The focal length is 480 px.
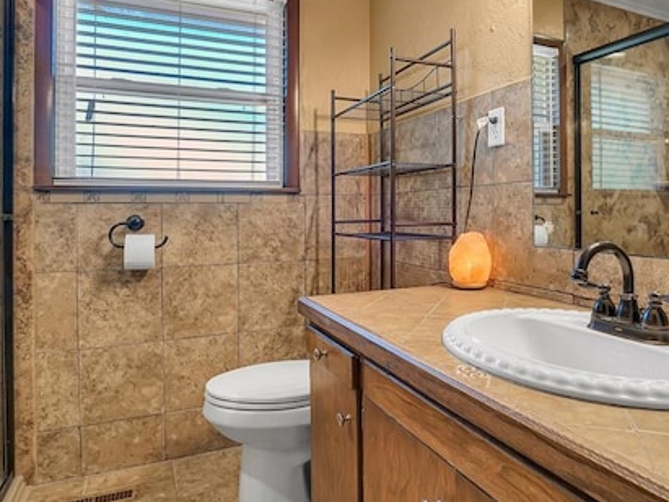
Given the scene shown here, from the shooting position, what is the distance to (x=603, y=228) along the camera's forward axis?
1.17m

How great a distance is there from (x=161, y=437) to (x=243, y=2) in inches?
75.1

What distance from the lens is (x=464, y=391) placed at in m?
0.69

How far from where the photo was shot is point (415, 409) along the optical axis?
2.74ft

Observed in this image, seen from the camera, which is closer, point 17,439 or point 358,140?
point 17,439

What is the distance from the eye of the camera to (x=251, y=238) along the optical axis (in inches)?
85.4

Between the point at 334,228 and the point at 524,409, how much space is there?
161cm

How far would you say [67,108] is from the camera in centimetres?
194

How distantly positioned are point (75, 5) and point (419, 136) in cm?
145

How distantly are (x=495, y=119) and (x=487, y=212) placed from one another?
0.98 ft

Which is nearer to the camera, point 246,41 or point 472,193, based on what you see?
point 472,193

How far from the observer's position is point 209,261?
2118 millimetres

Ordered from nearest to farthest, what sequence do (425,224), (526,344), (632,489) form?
(632,489) < (526,344) < (425,224)

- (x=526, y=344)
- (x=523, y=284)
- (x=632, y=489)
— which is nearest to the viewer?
(x=632, y=489)

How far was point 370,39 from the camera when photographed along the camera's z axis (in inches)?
91.9

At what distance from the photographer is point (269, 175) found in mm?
2237

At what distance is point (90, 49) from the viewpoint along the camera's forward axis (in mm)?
1959

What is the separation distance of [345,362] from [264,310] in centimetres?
116

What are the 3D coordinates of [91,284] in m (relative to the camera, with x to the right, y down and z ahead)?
(-0.94, 0.13, 1.98)

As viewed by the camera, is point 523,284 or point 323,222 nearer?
point 523,284

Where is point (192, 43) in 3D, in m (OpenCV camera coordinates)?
(-0.61, -0.90, 2.09)

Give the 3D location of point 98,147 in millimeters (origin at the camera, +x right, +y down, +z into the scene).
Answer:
(-939, -419, 1990)

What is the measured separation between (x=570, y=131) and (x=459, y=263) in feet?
1.63
